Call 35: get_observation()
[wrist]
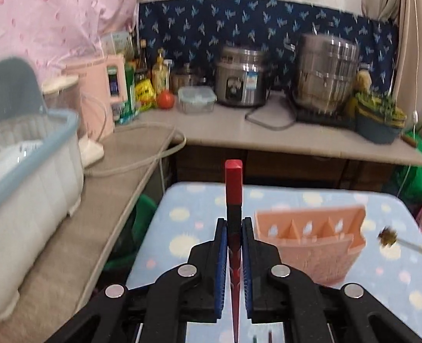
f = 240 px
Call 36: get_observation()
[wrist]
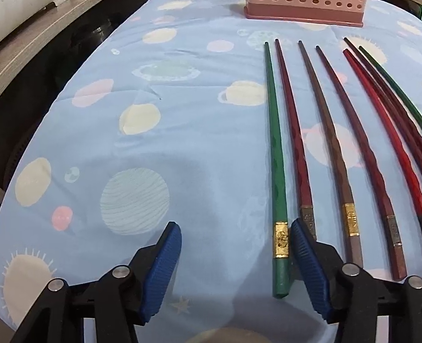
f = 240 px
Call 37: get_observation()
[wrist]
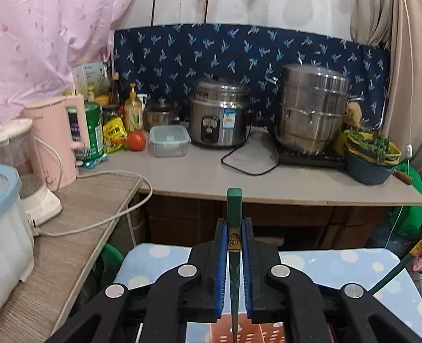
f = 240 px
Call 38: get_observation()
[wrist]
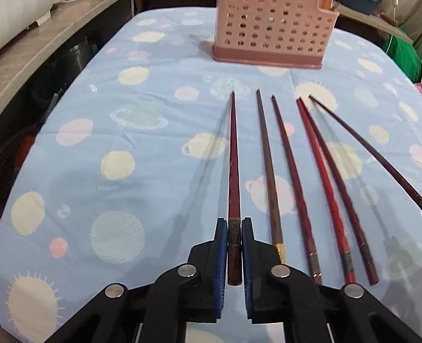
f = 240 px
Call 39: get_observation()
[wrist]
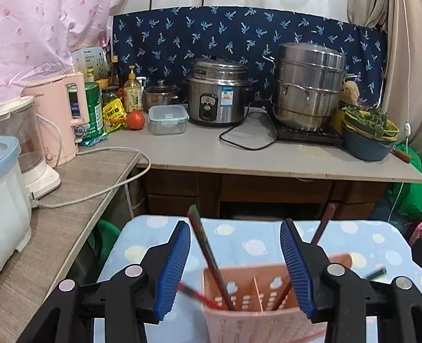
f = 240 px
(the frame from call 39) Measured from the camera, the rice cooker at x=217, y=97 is 86.2 cm away.
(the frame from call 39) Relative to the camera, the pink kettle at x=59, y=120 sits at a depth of 55.0 cm.
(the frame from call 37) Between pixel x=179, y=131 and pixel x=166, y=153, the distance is 12.1 cm.
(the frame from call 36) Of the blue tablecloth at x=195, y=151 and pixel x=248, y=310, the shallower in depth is pixel x=248, y=310.
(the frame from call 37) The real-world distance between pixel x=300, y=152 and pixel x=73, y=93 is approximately 97.9 cm.
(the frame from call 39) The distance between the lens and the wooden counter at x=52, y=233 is 37.3 cm.
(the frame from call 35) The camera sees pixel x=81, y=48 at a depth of 70.4 cm.
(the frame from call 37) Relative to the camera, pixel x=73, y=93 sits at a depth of 87.5 cm.
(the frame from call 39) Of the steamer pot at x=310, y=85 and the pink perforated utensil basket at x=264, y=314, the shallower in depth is the pink perforated utensil basket.
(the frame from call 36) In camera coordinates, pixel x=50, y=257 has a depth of 12.4 cm.
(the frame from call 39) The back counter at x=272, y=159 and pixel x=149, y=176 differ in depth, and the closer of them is the back counter at x=272, y=159.
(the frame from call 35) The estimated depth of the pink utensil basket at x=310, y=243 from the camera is 27.8 cm.
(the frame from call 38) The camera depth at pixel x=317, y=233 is 18.2 cm.
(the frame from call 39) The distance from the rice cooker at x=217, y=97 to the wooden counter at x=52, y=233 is 71.0 cm.
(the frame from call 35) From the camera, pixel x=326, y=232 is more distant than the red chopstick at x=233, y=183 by 24.2 cm.
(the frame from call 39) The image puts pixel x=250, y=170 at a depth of 66.5 cm.
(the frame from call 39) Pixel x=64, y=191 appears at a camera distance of 48.5 cm.
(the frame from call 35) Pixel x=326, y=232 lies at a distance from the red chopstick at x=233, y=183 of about 31.3 cm.
